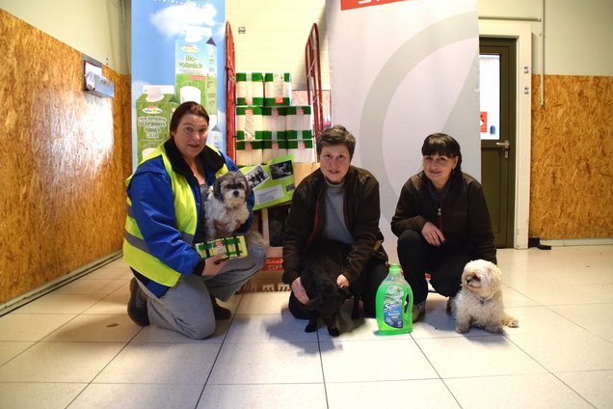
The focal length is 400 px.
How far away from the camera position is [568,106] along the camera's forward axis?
3973 mm

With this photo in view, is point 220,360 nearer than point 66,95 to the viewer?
Yes

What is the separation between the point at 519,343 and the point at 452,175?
87 cm

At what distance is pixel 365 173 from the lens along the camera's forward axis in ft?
6.95

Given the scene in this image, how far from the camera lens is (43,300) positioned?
251cm

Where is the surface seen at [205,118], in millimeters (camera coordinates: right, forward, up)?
(-503, 1991, 431)

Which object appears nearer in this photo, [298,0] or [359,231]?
[359,231]

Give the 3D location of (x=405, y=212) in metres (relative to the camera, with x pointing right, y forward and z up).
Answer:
(0.56, 2.26, -0.05)

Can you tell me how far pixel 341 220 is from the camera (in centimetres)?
212

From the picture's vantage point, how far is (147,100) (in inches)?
116

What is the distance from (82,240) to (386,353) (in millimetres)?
2560

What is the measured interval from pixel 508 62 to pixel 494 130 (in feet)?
2.23

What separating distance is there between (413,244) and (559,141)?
2829mm

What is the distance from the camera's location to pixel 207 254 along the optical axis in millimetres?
1862

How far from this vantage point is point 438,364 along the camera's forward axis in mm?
1645

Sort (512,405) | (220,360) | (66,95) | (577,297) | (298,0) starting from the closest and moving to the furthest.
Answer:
(512,405) < (220,360) < (577,297) < (66,95) < (298,0)

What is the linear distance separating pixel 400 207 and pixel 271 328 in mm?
975

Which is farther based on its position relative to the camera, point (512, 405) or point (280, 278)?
point (280, 278)

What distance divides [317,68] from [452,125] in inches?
42.3

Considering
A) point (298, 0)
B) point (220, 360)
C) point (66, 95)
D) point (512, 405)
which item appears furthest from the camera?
point (298, 0)

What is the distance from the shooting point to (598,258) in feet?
11.6

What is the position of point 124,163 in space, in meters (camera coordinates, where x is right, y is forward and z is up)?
(-1.81, 3.97, 0.41)

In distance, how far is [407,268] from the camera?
7.14 feet
